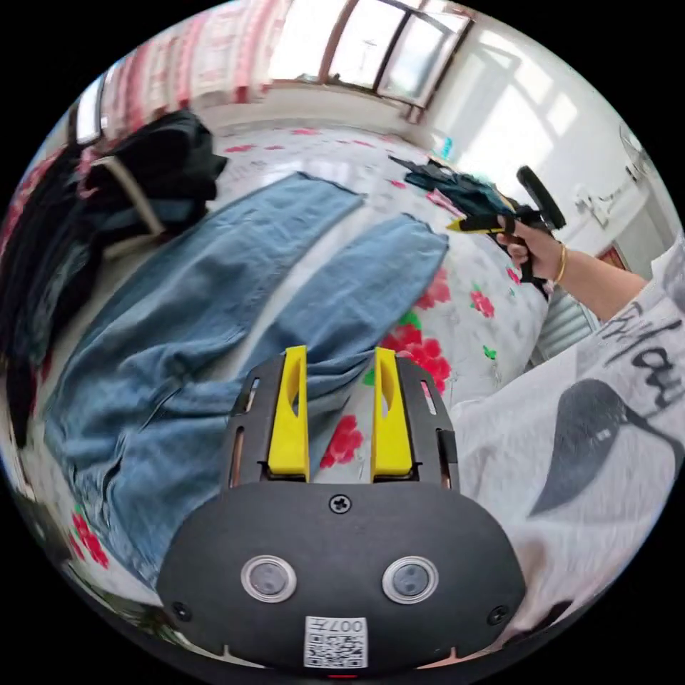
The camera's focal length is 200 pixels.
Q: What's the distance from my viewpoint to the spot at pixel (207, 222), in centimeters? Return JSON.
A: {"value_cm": 44.8}
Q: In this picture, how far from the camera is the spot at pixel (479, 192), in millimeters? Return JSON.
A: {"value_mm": 755}
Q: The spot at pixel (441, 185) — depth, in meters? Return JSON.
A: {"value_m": 0.818}
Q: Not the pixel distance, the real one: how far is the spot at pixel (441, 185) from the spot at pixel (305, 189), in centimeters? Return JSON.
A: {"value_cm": 80.0}
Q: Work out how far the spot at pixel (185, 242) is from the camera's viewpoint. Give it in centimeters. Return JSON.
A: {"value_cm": 40.7}
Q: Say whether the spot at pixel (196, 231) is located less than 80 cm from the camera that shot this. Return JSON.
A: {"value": true}
